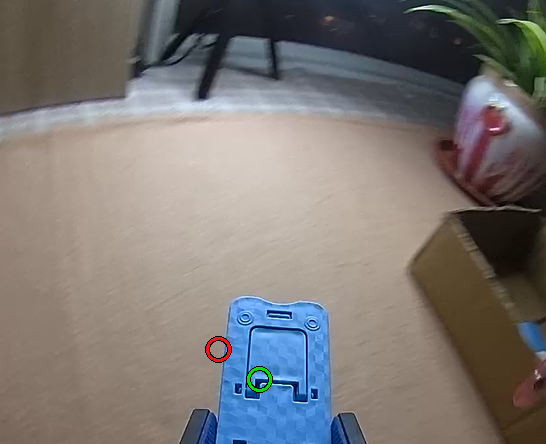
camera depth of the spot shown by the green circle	12.2 centimeters
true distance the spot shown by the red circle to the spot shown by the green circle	10.3 centimeters
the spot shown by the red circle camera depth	21.9 centimeters
